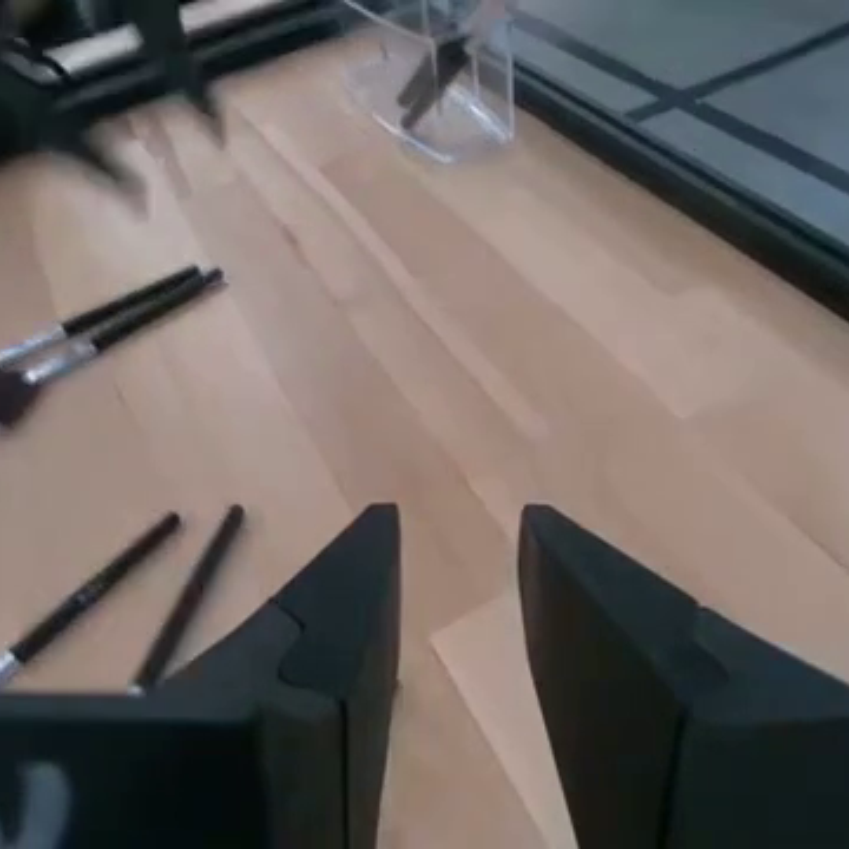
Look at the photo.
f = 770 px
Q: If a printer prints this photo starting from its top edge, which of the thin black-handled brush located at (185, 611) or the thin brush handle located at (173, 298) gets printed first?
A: the thin brush handle
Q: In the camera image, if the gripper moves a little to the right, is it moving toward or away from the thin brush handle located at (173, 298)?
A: away from
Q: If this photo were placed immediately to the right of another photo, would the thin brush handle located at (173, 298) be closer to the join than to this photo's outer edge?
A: yes
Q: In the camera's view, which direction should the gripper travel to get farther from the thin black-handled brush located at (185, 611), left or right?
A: right
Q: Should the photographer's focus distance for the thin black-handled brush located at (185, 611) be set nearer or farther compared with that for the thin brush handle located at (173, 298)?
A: nearer
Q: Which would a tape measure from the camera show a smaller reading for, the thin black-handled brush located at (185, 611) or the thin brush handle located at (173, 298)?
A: the thin black-handled brush
